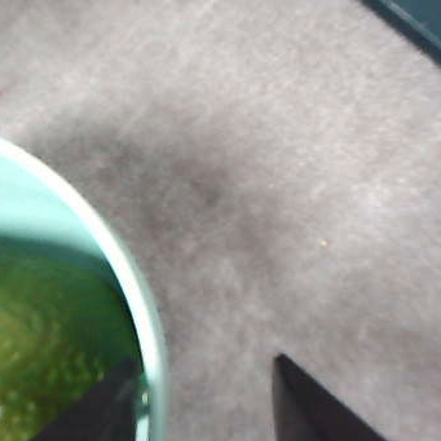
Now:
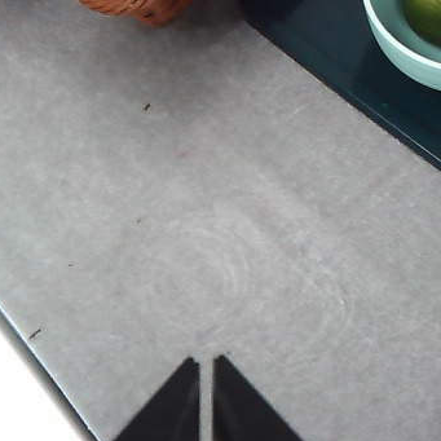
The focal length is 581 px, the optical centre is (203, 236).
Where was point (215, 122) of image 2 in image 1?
[56, 23]
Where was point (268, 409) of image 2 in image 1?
on the gripper
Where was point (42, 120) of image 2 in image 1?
out of view
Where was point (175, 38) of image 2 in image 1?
out of view
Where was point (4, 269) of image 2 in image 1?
out of view
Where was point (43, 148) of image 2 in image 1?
out of view
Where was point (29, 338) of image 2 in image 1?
out of view
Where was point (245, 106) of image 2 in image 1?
out of view
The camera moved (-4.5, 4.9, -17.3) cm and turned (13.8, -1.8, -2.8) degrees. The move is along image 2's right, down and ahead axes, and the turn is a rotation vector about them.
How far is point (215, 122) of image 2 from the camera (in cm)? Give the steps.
Match in image 1: (56, 23)
Lens distortion: small
Without the rotation = (56, 23) rotated by (-13.8, 1.8, 2.8) degrees = (90, 166)
Shift in x = 90 - 215 = -125 px
Pixels from centre = 90 - 203 = -113 px
Depth = (focal length * move right - pixels from centre * move ahead) / shift = (581 * (-4.5) - (-113) * (-17.3)) / (-125) = (-2614.5 - 1954.9) / (-125) = -4569.4 / (-125) = 36.6 cm
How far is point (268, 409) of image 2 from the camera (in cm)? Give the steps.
Match in image 1: it moves with the camera, so can't triangulate
Depth ~ 9.8 cm
